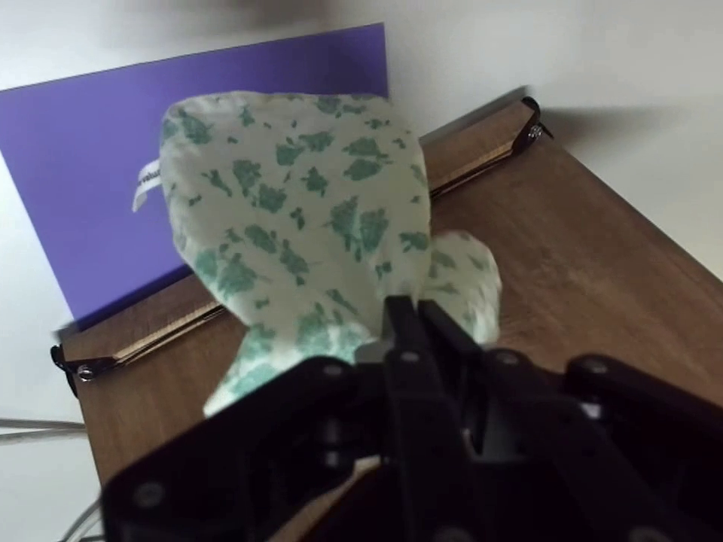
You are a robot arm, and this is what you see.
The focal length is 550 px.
[request] What is the distance between the camera and the surface at x=499, y=376 (inches)? A rough figure will do. Just the number.
[reply] 5
[request] Which of the two, the surface at x=136, y=122 or the surface at x=651, y=75, is further from the camera?
[reply] surface at x=651, y=75
[request] How much more depth does the surface at x=233, y=330 have than the surface at x=622, y=418 (inches)? A rough figure will do. Just the number.
[reply] 11
[request] What is the distance between the camera and the surface at x=644, y=379 (inches)? A rough figure will do. Just the number.
[reply] 5
[request] is the surface at x=457, y=128 closer than 10 in to the camera
[reply] No.
[request] distance the surface at x=499, y=376 and the surface at x=233, y=330
(Unit: inches) A rough figure will do. Just the number.
[reply] 11
